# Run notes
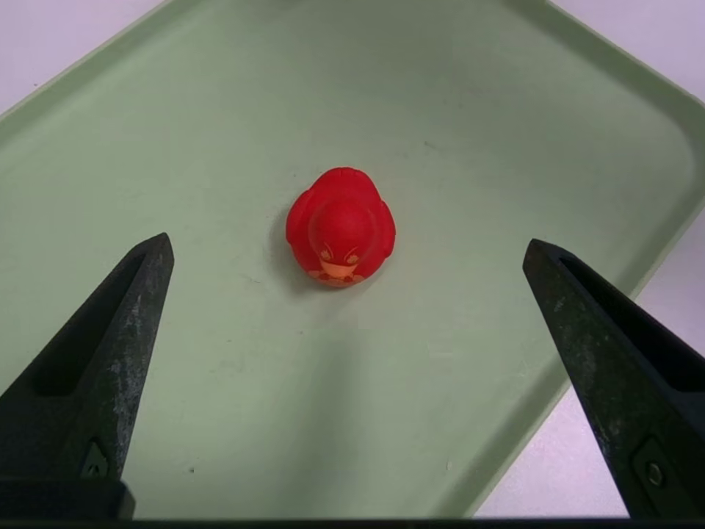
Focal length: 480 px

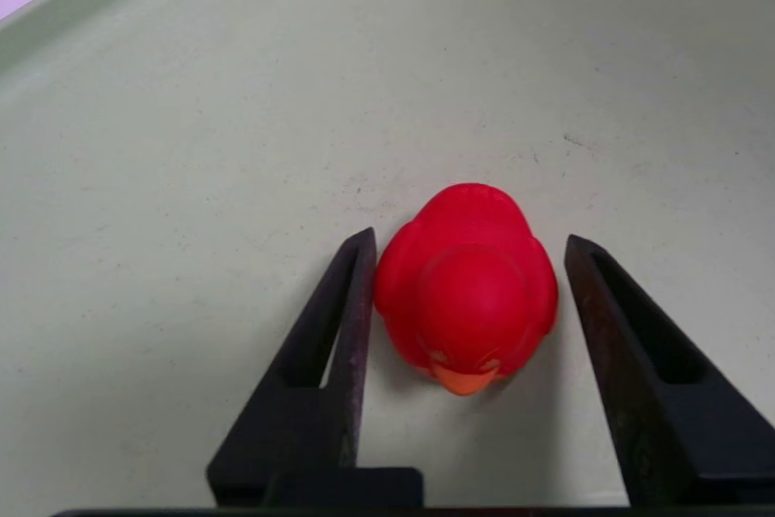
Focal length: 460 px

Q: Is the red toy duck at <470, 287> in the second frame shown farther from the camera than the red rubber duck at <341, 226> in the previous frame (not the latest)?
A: no
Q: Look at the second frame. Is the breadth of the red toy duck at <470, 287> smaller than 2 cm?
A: no
